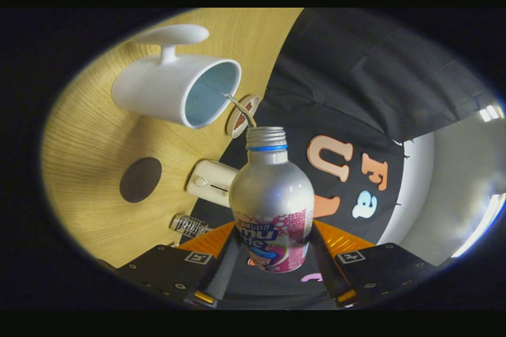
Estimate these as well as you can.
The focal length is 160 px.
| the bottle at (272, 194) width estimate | 6.1 centimetres. |
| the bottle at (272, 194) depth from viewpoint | 10.0 centimetres. |
